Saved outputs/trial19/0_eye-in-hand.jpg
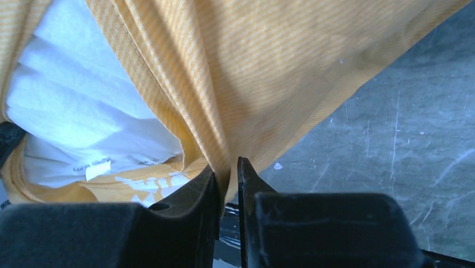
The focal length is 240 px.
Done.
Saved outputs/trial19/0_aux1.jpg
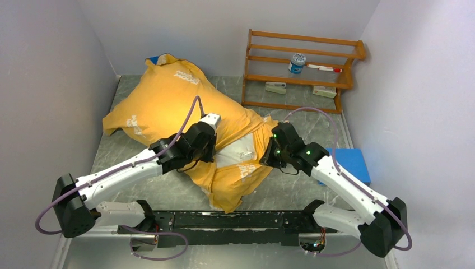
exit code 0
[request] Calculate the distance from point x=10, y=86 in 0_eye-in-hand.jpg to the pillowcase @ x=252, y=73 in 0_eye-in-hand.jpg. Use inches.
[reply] Around 5.3 inches
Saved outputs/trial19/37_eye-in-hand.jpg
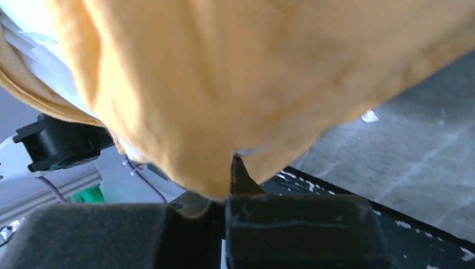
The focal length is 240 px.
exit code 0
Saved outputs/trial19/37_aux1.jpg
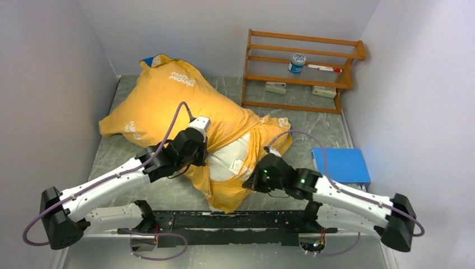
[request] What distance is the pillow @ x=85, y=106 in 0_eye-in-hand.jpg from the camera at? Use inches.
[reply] Around 5.2 inches
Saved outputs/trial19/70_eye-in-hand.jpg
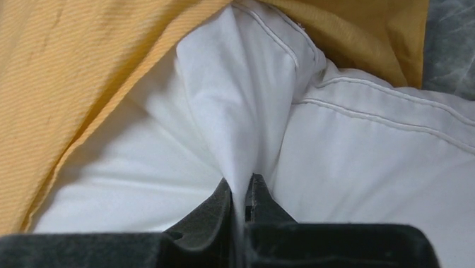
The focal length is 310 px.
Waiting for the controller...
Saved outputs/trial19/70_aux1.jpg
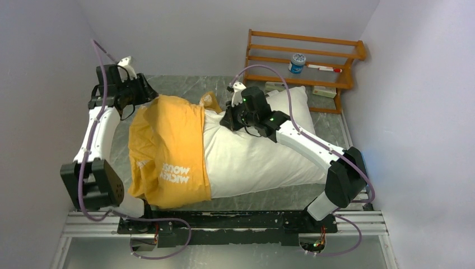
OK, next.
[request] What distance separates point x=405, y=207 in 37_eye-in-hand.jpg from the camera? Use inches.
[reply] Around 7.6 inches
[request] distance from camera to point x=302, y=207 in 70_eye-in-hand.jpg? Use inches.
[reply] Around 6.2 inches
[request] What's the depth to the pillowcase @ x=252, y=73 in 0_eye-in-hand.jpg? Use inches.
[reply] Around 4.1 inches
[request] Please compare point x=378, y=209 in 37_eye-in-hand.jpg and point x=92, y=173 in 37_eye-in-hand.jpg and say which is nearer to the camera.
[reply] Point x=378, y=209 in 37_eye-in-hand.jpg
